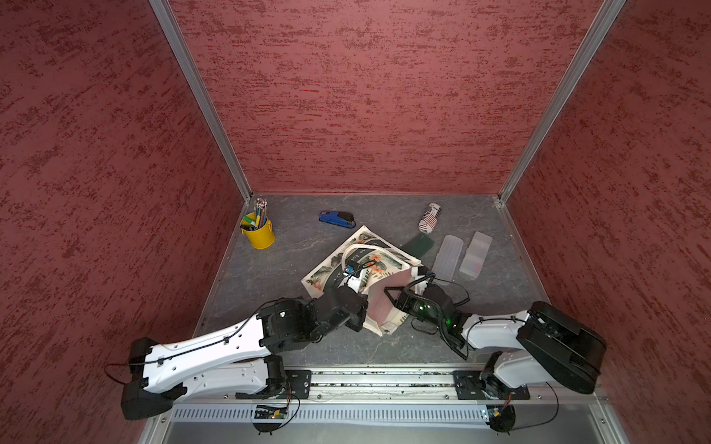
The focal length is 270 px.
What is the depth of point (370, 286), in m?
0.680
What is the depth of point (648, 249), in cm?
63.6
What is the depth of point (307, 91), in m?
0.890
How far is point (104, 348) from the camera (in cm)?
58.2
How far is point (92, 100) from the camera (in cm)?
55.3
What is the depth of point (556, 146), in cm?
94.6
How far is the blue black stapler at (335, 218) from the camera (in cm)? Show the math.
Actual span ≈ 14.5 cm
Edges: (318, 216), (352, 219)
Span in pixels = √((352 − 318)² + (219 − 216)²) = 34 px
Depth = focal length × actual span ÷ span in pixels = 270 × 14.5 ÷ 34 = 115.1 cm
